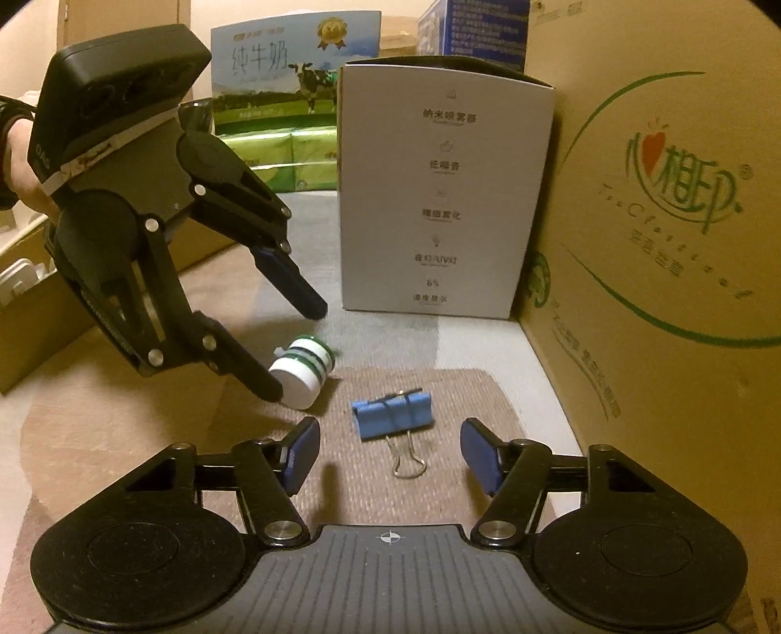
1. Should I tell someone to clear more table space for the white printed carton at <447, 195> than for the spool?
yes
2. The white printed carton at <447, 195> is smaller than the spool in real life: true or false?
false
